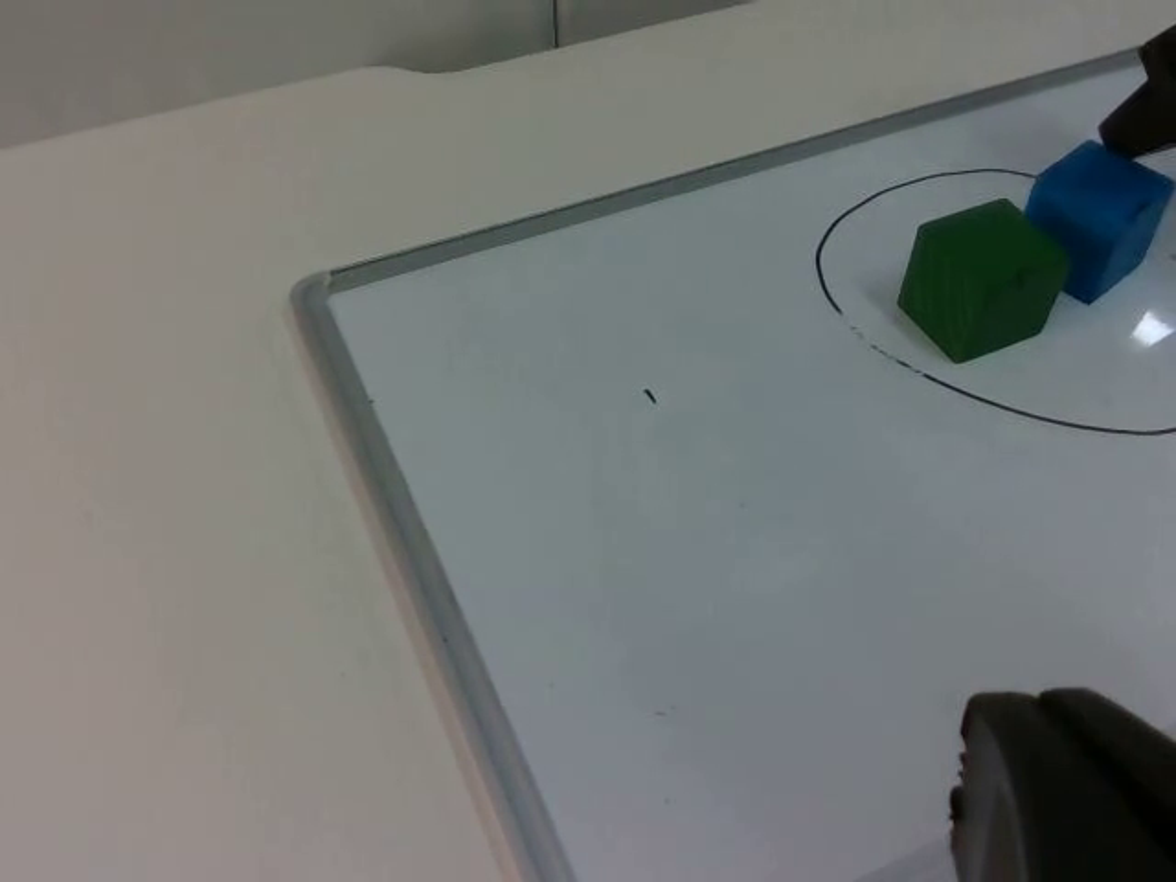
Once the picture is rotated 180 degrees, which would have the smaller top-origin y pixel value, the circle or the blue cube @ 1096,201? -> the circle
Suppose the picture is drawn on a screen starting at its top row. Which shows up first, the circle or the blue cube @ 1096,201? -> the blue cube
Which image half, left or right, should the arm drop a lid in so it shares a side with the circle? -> right
